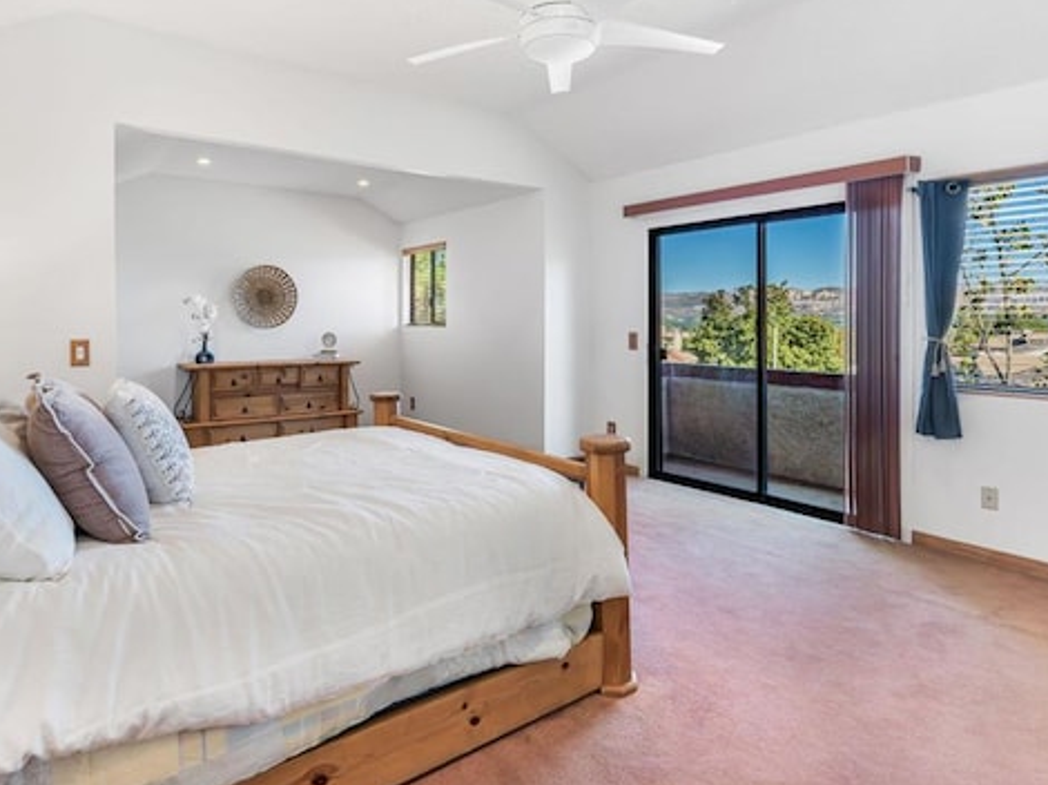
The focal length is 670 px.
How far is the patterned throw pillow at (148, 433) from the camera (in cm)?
197.0
